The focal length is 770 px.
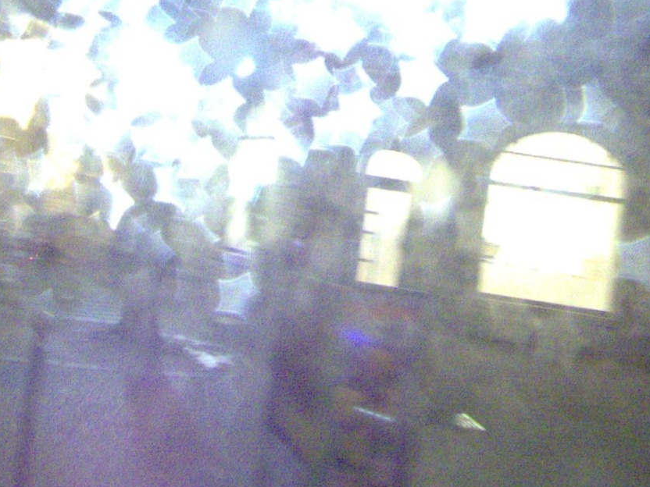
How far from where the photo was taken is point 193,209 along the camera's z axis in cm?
1578

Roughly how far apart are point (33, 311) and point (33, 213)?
212 centimetres

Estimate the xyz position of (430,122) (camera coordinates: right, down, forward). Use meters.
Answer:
(1.68, -1.90, 12.65)

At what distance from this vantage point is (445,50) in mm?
12583

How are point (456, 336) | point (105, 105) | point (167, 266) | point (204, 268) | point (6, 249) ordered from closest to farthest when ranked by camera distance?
1. point (167, 266)
2. point (6, 249)
3. point (456, 336)
4. point (204, 268)
5. point (105, 105)

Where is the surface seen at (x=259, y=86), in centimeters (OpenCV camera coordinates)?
(-121, -278, 1396)

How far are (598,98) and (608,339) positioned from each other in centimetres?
374

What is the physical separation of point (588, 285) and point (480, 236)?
3.88 metres

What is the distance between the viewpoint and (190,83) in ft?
23.8

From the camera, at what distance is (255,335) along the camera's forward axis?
9.37 meters

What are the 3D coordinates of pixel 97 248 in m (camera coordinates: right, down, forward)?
(-5.44, 0.13, 17.89)

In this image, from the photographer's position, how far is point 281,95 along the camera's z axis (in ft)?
43.7

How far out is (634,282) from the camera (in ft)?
43.0

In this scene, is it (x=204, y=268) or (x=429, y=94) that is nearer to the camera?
(x=429, y=94)

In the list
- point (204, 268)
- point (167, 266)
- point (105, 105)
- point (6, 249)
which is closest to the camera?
point (167, 266)

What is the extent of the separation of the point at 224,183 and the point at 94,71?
27.5ft

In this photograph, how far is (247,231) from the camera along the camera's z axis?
1521 cm

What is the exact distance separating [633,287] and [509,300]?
1949 mm

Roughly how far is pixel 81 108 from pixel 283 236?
11.2 meters

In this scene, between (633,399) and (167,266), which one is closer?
(167,266)

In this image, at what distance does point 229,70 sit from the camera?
15163 millimetres

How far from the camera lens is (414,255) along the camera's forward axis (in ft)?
42.2

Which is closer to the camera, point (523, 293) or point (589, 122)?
point (589, 122)
